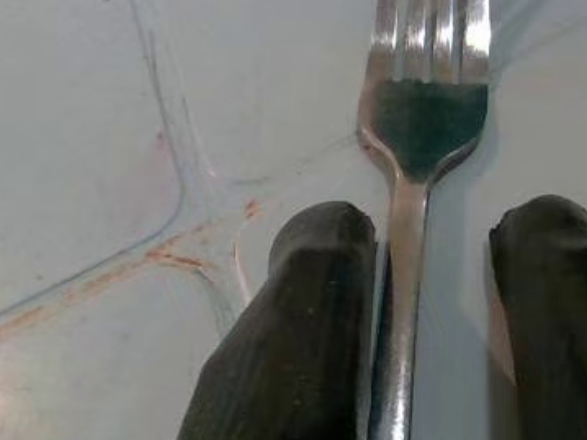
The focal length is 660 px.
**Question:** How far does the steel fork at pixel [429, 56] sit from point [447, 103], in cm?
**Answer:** 1.2 centimetres.

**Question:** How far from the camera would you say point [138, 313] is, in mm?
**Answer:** 106 millimetres.

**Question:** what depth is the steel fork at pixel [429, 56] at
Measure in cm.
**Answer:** 12.1 centimetres.

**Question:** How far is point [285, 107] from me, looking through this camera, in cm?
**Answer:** 12.3 centimetres.

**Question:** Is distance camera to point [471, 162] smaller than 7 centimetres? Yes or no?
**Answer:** No.

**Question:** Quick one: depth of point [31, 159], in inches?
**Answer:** 5.0 inches.

